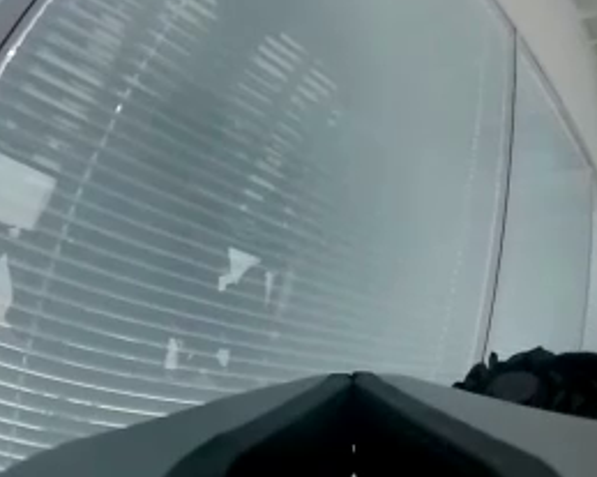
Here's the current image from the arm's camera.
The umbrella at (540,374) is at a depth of 5 inches.
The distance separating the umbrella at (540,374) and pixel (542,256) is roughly 47 inches.
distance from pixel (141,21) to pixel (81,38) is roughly 3 inches
